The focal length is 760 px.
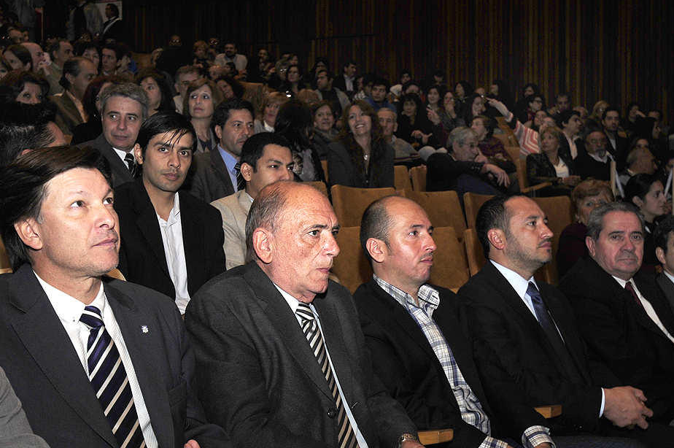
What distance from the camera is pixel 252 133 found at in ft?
12.9

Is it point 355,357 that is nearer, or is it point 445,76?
point 355,357

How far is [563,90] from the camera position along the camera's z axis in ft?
37.5

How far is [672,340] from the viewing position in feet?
9.43

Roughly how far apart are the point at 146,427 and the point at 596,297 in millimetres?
1840

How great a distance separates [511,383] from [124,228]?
1444 mm

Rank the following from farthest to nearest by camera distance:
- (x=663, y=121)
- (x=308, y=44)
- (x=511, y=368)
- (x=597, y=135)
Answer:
(x=308, y=44), (x=663, y=121), (x=597, y=135), (x=511, y=368)

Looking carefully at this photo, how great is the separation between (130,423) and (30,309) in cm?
30

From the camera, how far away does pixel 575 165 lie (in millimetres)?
6837

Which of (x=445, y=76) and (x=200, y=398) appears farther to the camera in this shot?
(x=445, y=76)

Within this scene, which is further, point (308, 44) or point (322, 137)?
point (308, 44)

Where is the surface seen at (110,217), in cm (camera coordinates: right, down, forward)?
(-47, -1, 156)

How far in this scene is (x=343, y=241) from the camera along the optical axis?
324 centimetres

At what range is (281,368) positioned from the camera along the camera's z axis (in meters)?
1.80

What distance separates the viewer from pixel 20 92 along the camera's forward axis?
355 centimetres

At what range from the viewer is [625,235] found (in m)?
2.91

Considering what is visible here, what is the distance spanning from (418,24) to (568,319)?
1036cm

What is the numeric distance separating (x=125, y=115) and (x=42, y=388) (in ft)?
6.92

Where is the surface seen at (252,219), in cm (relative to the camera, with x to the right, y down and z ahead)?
(-23, -1, 201)

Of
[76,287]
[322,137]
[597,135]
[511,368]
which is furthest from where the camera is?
[597,135]

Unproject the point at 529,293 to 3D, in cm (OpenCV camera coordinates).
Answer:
(66, 24, 262)

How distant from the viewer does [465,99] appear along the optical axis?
9.80 meters

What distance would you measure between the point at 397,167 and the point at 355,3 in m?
7.97
